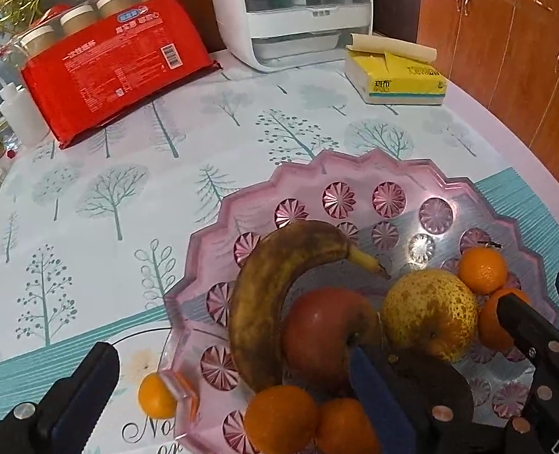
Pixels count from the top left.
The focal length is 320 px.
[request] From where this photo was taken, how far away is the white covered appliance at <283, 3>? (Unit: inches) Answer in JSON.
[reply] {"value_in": 15}
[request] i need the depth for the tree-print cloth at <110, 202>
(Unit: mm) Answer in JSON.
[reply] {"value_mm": 317}
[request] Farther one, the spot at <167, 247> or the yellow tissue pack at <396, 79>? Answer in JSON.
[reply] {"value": "yellow tissue pack at <396, 79>"}
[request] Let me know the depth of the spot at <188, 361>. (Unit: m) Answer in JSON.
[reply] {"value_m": 0.16}
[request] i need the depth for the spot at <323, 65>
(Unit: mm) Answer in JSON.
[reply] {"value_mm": 493}
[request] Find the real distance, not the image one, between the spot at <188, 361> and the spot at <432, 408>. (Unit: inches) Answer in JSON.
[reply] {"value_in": 5}
